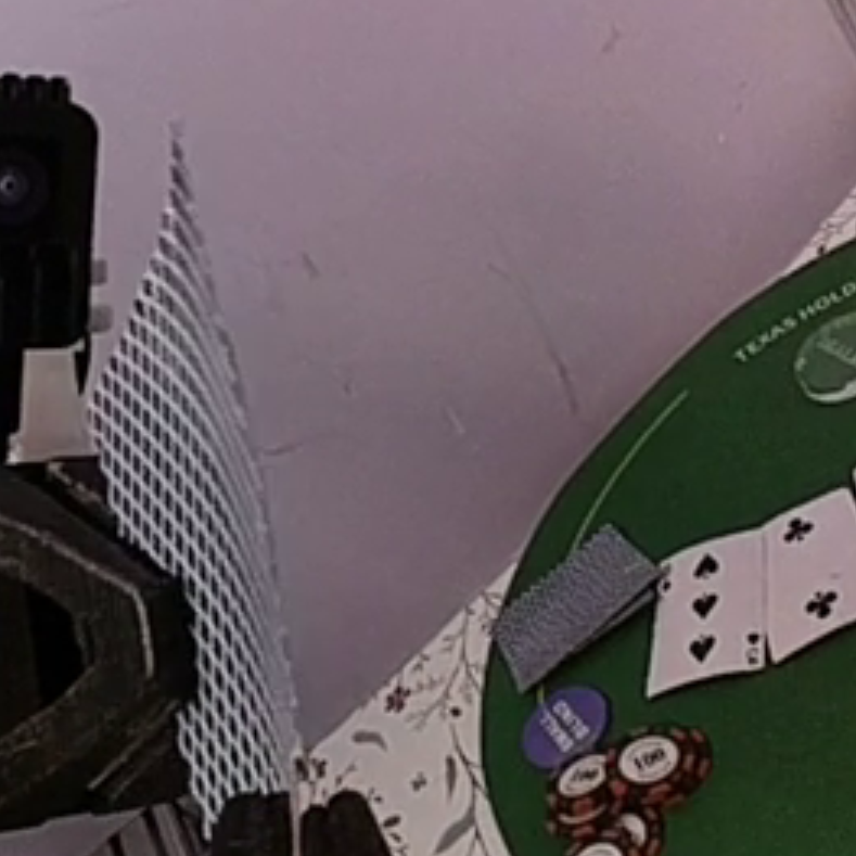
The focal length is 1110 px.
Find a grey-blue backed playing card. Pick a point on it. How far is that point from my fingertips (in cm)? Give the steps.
Where the fingertips would meet: pixel (297, 836), depth: about 9.3 cm
Grey-blue backed playing card: pixel (607, 580), depth: about 55.1 cm
Ahead = object depth - fingertip depth = 55.1 - 9.3 = 45.8 cm
Right of the fingertips: about 16.9 cm
Down from the fingertips: about 11.2 cm
Total distance = sqrt(ahead^2 + right^2 + down^2) = sqrt(45.8^2 + 16.9^2 + 11.2^2) = 50.1 cm
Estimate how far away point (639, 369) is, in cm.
72.2
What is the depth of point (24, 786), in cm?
15.4
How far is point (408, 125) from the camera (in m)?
0.651
